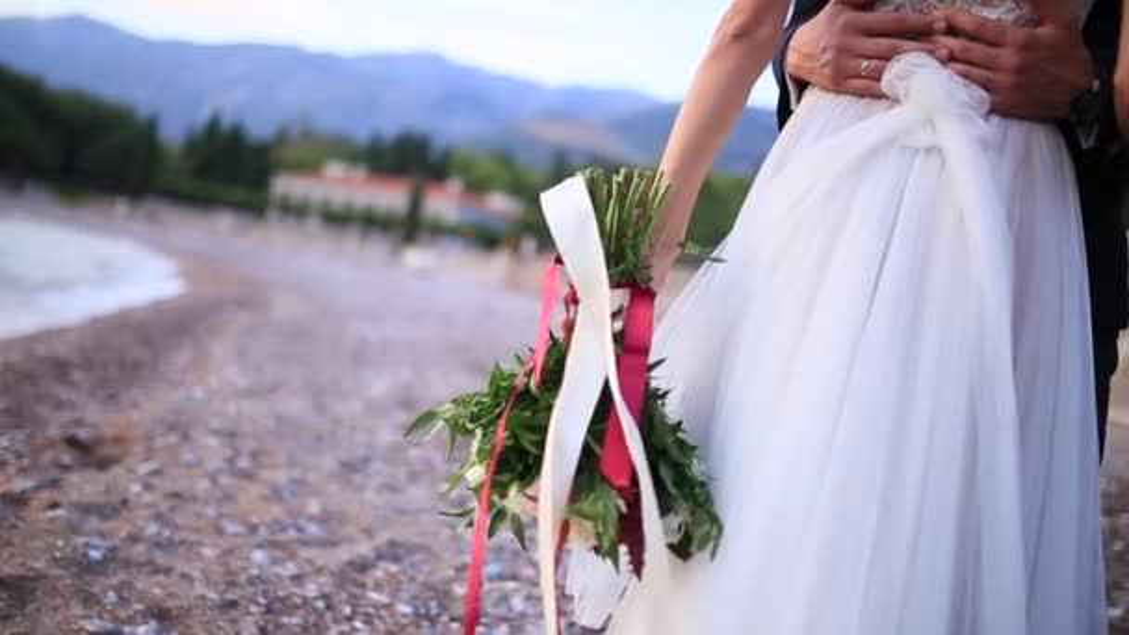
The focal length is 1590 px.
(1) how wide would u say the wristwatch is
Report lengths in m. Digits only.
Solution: 0.03
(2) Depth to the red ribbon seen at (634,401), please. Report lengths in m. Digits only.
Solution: 1.53
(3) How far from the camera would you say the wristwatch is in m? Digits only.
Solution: 1.60
